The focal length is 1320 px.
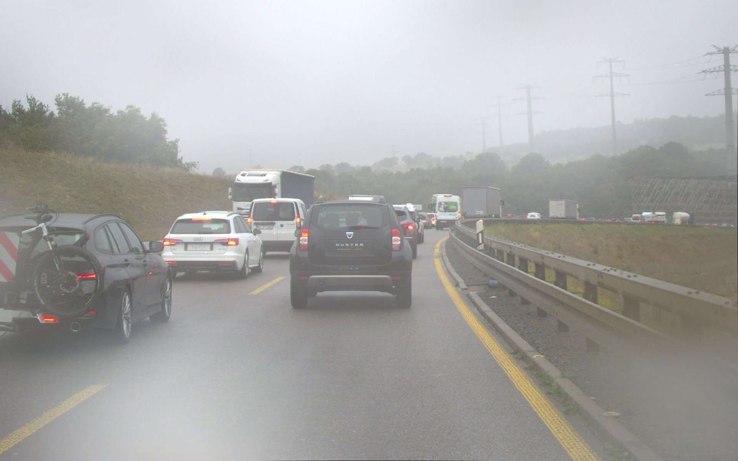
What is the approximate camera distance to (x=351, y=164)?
1862cm

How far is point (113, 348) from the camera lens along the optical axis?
12843mm

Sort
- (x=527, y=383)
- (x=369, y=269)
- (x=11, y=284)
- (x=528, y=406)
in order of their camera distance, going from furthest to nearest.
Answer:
1. (x=369, y=269)
2. (x=11, y=284)
3. (x=527, y=383)
4. (x=528, y=406)

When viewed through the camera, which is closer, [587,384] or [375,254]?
[587,384]

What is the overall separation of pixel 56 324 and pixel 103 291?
0.56m

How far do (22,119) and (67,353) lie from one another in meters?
2.27

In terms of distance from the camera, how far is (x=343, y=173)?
1860cm

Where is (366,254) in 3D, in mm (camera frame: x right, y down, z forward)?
(1, 397, 18573)

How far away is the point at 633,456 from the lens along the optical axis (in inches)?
293

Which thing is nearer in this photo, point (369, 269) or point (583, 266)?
point (583, 266)

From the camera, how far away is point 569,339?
13.9m

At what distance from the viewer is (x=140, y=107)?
12.9 metres

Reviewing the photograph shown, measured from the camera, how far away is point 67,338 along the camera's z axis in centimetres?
1283

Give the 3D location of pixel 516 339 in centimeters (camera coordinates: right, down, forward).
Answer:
(168, 126, 1477)

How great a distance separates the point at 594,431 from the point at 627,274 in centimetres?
276

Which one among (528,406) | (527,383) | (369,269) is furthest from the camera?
(369,269)

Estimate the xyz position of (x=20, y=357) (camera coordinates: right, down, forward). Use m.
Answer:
(-3.31, 1.25, 12.58)

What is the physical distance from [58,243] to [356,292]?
6.67m

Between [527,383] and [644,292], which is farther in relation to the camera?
[527,383]

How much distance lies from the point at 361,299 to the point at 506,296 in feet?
10.7

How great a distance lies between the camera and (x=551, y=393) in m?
10.8

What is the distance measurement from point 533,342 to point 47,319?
5.01 m

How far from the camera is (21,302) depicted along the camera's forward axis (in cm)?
1263
